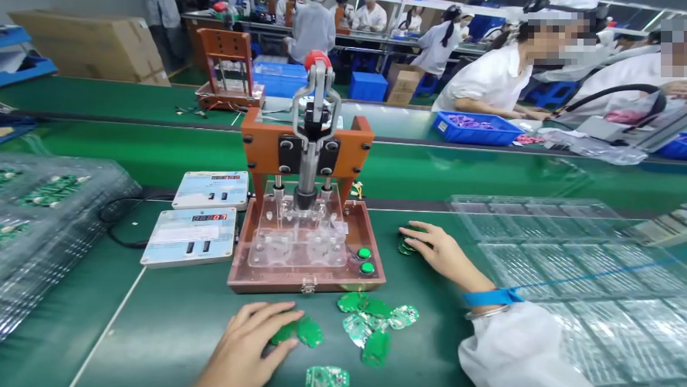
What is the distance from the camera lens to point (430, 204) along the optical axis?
1.825 ft

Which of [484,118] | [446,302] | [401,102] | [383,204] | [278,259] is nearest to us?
[278,259]

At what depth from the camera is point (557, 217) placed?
58.7 centimetres

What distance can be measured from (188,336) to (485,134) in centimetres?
97.4

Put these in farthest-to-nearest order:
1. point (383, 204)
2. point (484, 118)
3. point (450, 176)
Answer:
point (450, 176)
point (484, 118)
point (383, 204)

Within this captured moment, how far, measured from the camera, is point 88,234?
0.339 m

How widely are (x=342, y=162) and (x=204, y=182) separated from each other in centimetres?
32.9

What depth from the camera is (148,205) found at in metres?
0.411

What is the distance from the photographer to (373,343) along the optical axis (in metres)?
0.307

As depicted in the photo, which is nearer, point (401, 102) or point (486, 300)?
point (486, 300)

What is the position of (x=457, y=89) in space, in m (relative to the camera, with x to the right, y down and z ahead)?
(0.507, -0.621, 1.104)

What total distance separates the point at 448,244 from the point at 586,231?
41.2 centimetres

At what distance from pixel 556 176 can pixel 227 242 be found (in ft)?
4.893

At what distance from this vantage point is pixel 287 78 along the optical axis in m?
1.767

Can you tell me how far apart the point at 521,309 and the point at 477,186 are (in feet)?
5.346

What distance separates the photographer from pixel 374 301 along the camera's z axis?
1.140ft

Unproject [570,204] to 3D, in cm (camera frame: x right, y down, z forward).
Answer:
(54.9, 3.2, 62.9)

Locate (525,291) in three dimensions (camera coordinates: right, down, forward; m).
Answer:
(0.293, 0.210, 0.418)

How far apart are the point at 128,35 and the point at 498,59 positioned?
2120 mm

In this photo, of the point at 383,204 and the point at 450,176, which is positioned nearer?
the point at 383,204

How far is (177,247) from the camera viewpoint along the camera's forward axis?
0.338 meters

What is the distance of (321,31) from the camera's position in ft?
8.347
